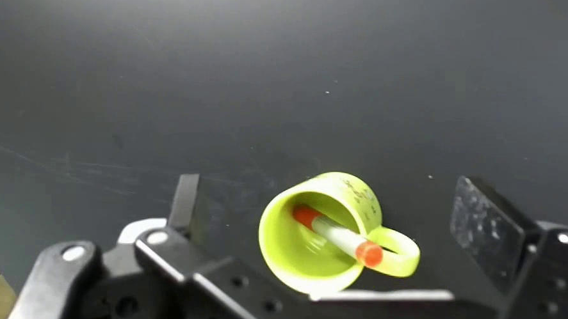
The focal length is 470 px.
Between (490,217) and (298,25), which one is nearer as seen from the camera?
(490,217)

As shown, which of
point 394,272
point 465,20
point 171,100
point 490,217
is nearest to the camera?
point 490,217

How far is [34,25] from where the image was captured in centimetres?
56.2

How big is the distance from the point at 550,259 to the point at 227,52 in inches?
16.33

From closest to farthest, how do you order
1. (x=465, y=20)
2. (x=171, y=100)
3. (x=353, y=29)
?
(x=465, y=20) → (x=353, y=29) → (x=171, y=100)

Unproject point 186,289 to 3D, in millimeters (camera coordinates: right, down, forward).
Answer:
(-20, 26, 94)

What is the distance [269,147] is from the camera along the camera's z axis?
479mm

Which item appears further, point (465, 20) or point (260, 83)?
point (260, 83)

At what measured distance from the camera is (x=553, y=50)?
0.393 m

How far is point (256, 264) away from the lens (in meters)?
0.499

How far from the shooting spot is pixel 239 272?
95mm

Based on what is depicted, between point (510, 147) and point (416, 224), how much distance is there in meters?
0.102

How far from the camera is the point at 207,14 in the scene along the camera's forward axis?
1.593 ft

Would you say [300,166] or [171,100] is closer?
[300,166]

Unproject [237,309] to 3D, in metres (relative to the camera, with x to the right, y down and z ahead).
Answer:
(-0.008, 0.027, 0.084)

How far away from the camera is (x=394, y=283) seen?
0.456 metres

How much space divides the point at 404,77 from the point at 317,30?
0.092 m

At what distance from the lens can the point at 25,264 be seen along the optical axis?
0.607m

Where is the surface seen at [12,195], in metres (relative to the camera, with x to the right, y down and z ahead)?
(-0.363, 0.049, 0.602)

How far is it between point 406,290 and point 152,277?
387 millimetres

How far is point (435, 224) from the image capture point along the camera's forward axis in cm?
43.8

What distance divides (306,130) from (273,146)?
0.124ft

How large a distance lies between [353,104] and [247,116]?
109mm
